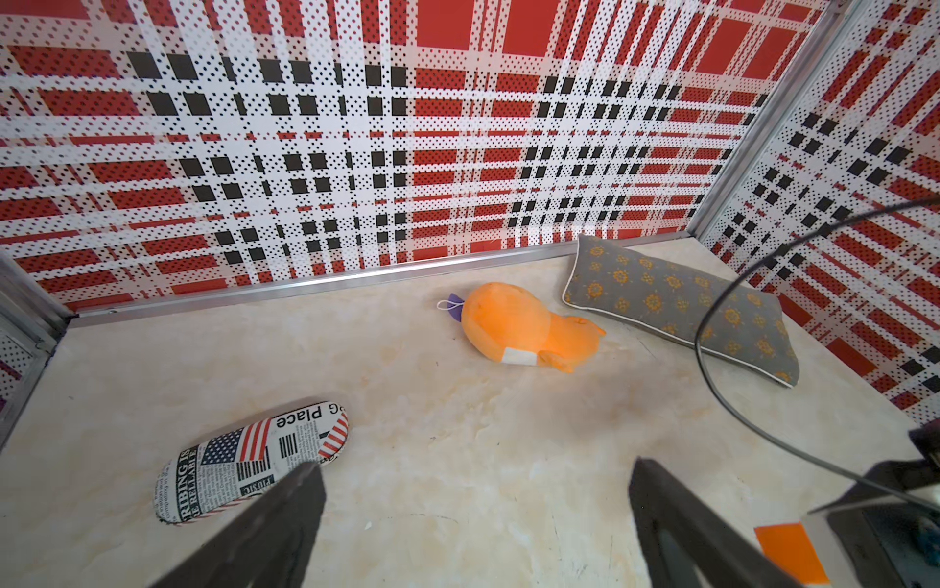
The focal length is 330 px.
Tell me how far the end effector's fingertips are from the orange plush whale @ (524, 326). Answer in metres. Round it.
0.33 metres
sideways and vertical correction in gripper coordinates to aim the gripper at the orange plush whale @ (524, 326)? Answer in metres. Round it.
0.06 metres right, 0.14 metres down
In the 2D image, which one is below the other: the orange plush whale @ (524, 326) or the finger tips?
the finger tips
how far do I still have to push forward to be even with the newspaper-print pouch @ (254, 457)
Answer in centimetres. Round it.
15 centimetres
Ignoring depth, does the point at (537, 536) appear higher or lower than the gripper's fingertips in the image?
lower
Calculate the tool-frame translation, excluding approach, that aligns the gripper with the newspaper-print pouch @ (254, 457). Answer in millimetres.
211 millimetres left, 187 millimetres down
